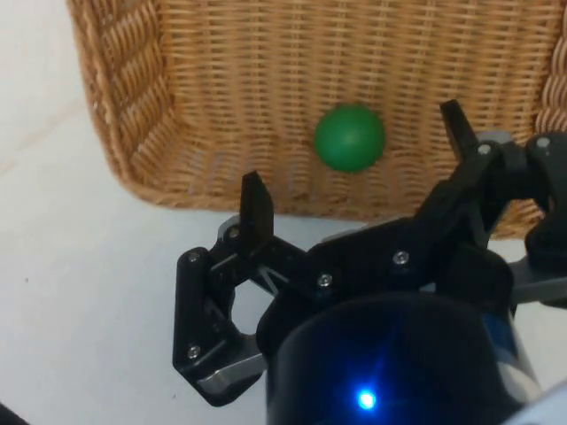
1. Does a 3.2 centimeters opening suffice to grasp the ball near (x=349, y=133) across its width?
No
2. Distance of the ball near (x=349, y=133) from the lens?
About 32.0 centimeters
